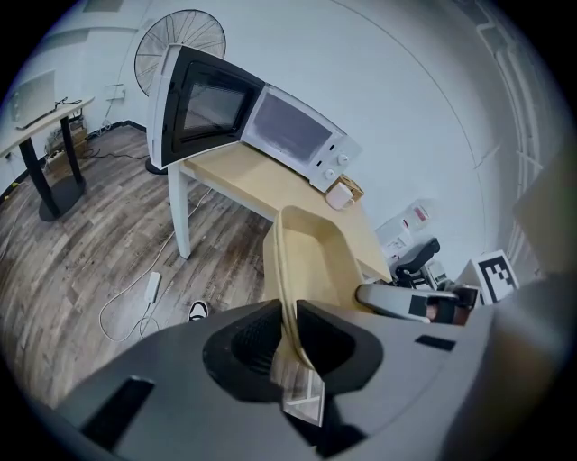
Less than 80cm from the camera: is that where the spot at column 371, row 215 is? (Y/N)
N
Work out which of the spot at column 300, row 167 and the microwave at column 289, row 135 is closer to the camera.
the microwave at column 289, row 135
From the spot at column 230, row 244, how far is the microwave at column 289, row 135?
93.0cm
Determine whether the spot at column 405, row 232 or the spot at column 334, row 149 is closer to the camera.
the spot at column 334, row 149
